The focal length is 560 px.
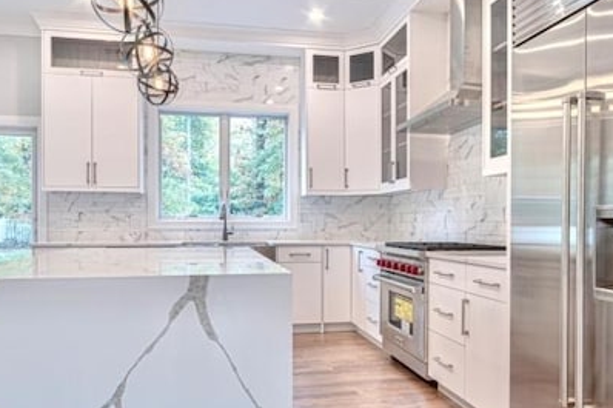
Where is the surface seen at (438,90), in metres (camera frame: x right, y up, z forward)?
(1.08, 0.93, 4.59)

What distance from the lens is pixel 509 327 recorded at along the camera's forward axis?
2526mm

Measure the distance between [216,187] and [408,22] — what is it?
102 inches

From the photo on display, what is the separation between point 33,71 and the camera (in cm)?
559

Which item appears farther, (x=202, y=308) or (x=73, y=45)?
(x=73, y=45)

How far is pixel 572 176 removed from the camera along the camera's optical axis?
2.03 meters

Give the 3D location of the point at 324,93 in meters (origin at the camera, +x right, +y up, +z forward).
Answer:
(0.18, 1.10, 5.63)

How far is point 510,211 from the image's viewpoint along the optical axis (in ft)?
8.25

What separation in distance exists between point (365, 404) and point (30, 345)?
2041 millimetres

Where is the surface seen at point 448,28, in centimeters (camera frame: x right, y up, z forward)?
(114, 139, 450)

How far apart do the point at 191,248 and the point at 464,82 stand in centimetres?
216

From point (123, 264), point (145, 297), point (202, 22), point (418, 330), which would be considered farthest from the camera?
point (202, 22)

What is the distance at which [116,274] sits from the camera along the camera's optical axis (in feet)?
6.54

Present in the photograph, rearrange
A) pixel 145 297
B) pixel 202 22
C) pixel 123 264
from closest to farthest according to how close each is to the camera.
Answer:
1. pixel 145 297
2. pixel 123 264
3. pixel 202 22

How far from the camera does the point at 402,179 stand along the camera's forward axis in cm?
483

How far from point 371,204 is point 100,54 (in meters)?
3.07

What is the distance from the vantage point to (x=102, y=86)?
533cm

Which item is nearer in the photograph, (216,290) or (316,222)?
(216,290)

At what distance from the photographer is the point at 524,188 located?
2.41m

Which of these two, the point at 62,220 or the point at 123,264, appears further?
the point at 62,220

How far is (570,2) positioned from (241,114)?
4255 millimetres

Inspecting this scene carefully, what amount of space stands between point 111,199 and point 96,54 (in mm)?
1374

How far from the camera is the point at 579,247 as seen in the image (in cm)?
197
